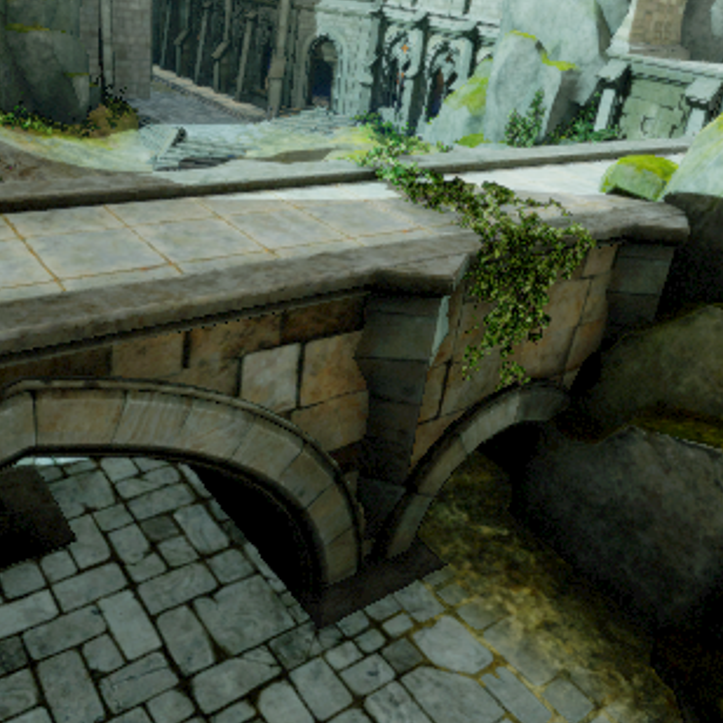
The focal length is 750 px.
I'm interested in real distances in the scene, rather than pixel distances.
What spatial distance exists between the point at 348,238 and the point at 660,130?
2043 centimetres

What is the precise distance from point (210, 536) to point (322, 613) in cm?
219

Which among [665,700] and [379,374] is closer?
[379,374]

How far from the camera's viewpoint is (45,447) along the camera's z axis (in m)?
6.93

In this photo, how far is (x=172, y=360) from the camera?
7.49 metres

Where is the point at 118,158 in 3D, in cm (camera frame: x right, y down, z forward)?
(-1056, -887, 3121)

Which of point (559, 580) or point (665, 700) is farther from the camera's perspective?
point (559, 580)

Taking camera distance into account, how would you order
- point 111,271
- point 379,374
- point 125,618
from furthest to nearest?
1. point 125,618
2. point 379,374
3. point 111,271

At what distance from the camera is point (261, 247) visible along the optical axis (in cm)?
924

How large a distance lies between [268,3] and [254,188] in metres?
30.1

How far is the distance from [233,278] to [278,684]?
5.18 meters

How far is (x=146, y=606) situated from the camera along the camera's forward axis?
34.1 ft

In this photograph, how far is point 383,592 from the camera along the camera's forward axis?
36.7 feet

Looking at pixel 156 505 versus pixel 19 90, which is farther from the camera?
pixel 19 90

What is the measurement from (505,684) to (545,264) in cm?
546

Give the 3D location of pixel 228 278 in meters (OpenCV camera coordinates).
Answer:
(-1.40, -0.90, 7.74)

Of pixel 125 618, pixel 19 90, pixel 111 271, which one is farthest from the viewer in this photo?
pixel 19 90

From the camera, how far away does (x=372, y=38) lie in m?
36.0

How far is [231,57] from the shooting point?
1600 inches

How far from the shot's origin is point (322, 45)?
121 feet

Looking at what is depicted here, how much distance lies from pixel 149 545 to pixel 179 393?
4.61 m

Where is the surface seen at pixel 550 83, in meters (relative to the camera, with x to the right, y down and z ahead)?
(6.90, -10.31, 26.87)

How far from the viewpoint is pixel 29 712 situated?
890cm
